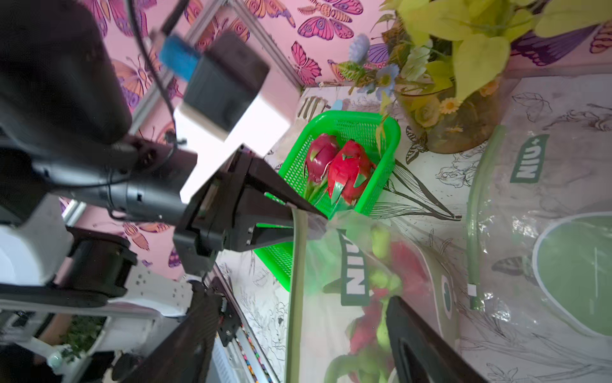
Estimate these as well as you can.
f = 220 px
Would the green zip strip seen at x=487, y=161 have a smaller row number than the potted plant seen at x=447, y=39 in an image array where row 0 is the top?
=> no
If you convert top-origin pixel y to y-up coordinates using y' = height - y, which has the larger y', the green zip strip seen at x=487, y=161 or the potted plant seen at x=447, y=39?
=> the potted plant
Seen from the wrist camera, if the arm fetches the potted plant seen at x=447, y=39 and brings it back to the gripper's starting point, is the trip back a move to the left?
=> yes
